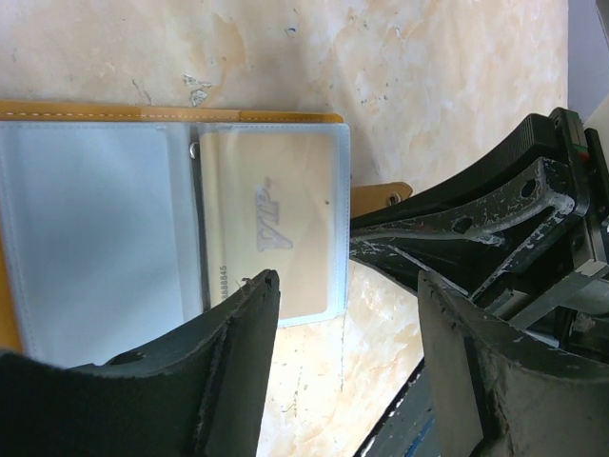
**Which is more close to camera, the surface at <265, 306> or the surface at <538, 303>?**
The surface at <265, 306>

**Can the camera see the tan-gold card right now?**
Yep

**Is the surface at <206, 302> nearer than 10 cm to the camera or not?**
Nope

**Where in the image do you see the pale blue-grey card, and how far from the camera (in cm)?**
<80, 219>, 14 cm

